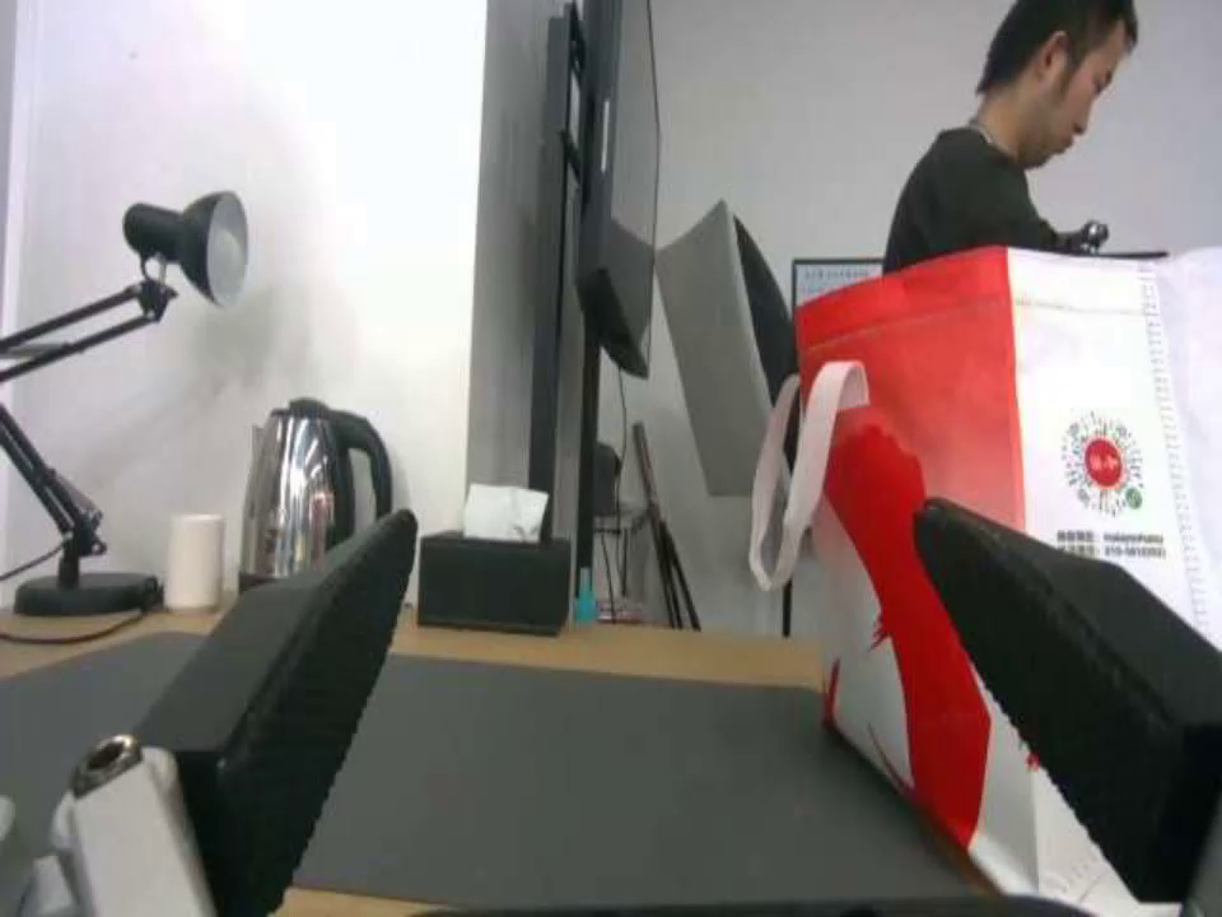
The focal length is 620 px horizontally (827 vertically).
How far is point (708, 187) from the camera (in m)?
3.24
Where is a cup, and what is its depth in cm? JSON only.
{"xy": [197, 536], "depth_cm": 83.3}
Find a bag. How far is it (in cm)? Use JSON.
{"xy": [1020, 386], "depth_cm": 34.5}
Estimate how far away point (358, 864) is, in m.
0.35
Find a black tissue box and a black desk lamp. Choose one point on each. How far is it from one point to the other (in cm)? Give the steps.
Black tissue box: at (481, 583), depth ≈ 86.2 cm
Black desk lamp: at (201, 240), depth ≈ 80.1 cm
Difference in the image plane ≈ 49.1 cm
Depth difference = 86.2 - 80.1 = 6.1 cm
Straight-line distance = √(difference in the image plane² + depth difference²) = √(49.1² + 6.1²) = 49.5 cm
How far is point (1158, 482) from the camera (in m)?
0.34
